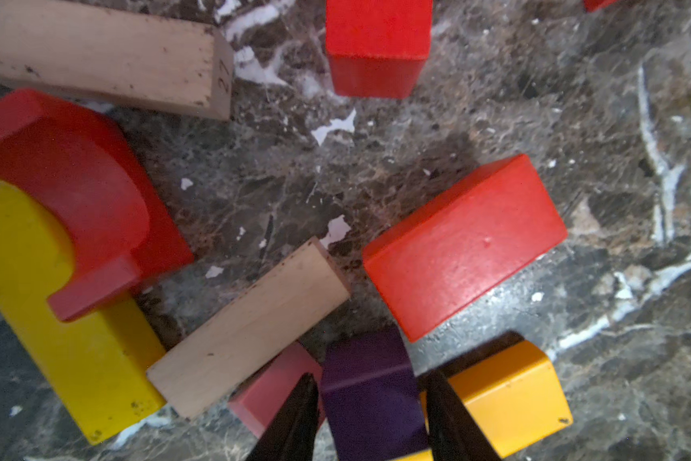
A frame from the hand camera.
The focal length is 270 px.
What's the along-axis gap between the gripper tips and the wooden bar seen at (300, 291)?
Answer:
15 mm
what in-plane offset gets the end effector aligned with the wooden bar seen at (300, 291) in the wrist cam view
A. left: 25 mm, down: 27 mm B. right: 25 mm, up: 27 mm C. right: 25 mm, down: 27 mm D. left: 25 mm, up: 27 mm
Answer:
D
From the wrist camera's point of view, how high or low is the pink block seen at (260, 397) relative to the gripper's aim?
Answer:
down: 4 mm
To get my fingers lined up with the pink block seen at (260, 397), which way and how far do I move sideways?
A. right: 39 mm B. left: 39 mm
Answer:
B
